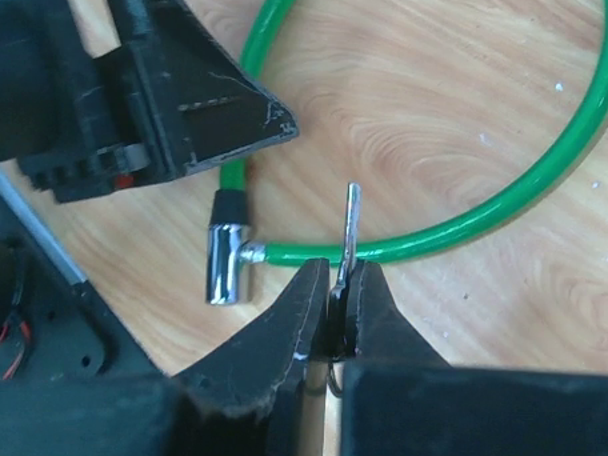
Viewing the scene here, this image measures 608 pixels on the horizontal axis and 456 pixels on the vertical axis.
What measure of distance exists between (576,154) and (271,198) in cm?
15.2

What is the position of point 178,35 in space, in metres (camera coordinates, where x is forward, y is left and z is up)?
(0.223, 0.048, 0.075)

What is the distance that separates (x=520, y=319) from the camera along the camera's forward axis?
238mm

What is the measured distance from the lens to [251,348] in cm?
8.9

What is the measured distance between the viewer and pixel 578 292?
0.749ft

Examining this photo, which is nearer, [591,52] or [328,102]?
[591,52]

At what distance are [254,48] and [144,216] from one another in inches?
4.58

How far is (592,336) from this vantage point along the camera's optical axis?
0.223 meters

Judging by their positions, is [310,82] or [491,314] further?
[310,82]

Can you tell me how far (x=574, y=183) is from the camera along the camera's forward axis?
0.771 ft

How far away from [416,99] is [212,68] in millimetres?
99

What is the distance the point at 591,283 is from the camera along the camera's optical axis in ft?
0.742

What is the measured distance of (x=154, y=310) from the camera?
33.0 cm

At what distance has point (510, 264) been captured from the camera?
9.56 inches

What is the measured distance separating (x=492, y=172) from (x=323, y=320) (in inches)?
6.78

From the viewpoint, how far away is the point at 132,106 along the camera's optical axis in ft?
0.697

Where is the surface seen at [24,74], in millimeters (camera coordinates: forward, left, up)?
(198, 93, 52)

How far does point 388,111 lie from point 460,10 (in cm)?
6.1

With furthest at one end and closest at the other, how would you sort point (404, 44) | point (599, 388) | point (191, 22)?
point (404, 44) → point (191, 22) → point (599, 388)

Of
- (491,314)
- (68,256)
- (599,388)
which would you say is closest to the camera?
(599,388)

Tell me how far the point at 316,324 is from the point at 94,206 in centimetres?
29.5

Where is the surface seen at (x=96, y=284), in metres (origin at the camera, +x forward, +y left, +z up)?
(0.353, 0.122, -0.033)

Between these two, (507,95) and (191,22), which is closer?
(191,22)
